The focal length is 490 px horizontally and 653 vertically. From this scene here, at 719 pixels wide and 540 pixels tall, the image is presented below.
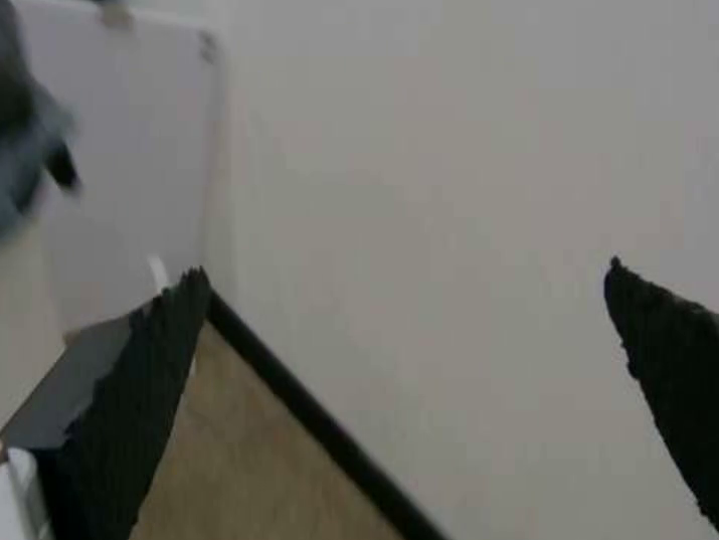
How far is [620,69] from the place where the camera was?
469mm

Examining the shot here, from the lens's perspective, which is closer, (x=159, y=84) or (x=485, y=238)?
(x=485, y=238)

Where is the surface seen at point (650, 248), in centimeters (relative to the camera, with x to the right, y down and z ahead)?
(28.7, -1.6, 47.6)

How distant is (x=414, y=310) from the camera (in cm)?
67.3

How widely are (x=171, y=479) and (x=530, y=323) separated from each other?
52.1 cm

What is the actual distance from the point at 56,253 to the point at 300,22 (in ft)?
1.472

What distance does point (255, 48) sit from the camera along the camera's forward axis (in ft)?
2.593

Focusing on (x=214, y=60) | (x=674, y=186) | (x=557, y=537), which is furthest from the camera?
(x=214, y=60)

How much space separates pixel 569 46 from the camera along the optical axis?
0.496 m

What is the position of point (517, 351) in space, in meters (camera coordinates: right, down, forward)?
(0.191, 0.074, 0.585)

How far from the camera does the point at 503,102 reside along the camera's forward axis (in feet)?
1.801

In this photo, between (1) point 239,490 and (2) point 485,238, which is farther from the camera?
(1) point 239,490

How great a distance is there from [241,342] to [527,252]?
568 millimetres

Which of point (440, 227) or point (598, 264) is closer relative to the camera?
point (598, 264)

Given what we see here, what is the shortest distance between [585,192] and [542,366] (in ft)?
0.522

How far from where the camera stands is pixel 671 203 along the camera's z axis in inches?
18.07

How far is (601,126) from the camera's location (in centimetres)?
48.8

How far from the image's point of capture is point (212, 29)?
33.33 inches

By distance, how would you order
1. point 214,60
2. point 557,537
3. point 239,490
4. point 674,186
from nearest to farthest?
point 674,186, point 557,537, point 239,490, point 214,60

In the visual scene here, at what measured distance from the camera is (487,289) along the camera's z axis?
0.598 metres

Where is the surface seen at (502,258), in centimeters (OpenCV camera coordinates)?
(17.0, -1.0, 57.9)

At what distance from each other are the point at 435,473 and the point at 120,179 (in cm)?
59.6

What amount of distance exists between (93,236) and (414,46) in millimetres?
548
